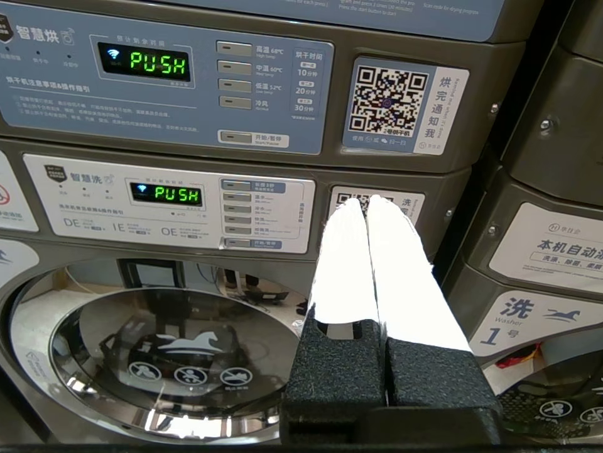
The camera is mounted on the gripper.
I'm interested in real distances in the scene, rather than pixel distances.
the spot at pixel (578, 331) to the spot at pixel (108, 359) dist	27.4 in
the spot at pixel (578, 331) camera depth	20.4 in
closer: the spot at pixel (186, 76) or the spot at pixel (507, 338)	the spot at pixel (186, 76)
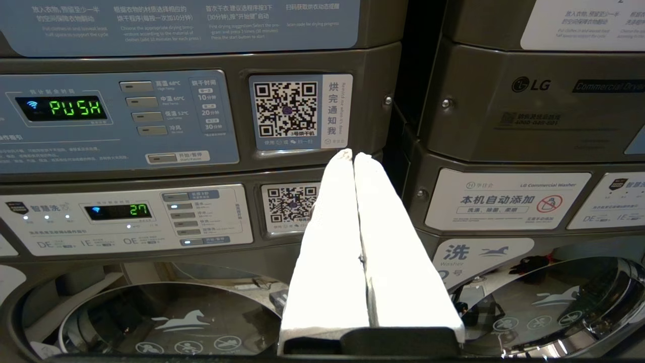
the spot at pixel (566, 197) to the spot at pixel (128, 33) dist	21.0 in
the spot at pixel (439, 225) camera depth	18.5 in
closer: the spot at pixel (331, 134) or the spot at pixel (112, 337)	the spot at pixel (331, 134)
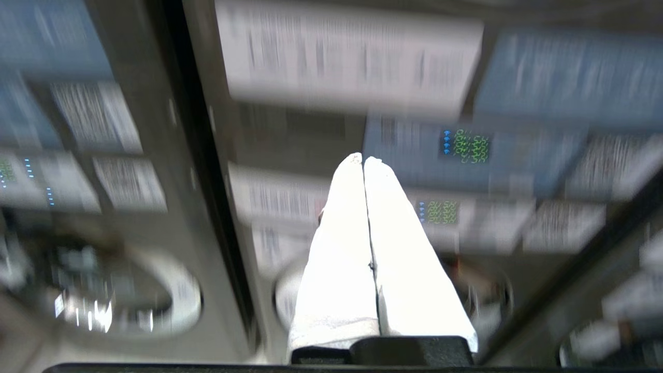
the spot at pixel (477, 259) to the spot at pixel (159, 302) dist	30.7 in
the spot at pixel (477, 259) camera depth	25.2 in
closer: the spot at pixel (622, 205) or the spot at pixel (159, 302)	the spot at pixel (622, 205)
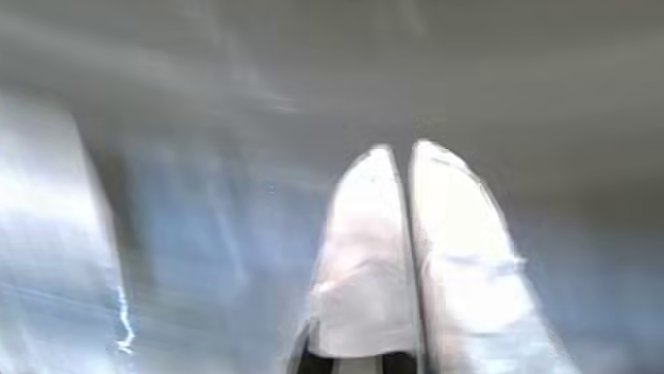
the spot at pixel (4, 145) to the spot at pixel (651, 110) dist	9.1 in
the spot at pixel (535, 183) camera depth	9.8 in
